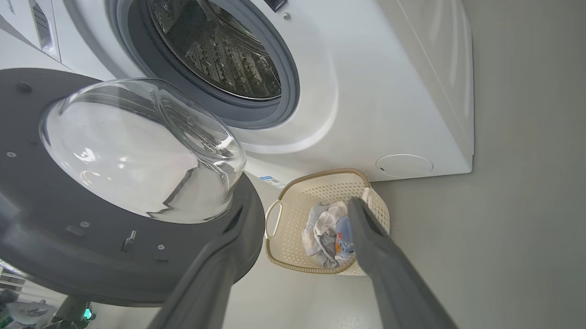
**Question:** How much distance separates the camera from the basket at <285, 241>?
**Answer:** About 23.1 in.

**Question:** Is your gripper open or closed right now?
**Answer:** Your gripper is open, with a gap between its two fingers.

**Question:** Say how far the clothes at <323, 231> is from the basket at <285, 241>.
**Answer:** About 5.1 in.

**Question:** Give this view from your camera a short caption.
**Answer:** Laundry basket beside an open washer

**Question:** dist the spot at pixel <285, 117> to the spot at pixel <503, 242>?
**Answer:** About 16.3 in.

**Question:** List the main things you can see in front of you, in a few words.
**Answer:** Washing machine, laundry basket, clothes, gripper fingers

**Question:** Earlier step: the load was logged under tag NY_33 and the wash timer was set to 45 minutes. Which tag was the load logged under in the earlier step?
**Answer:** The load was logged under tag NY_33.

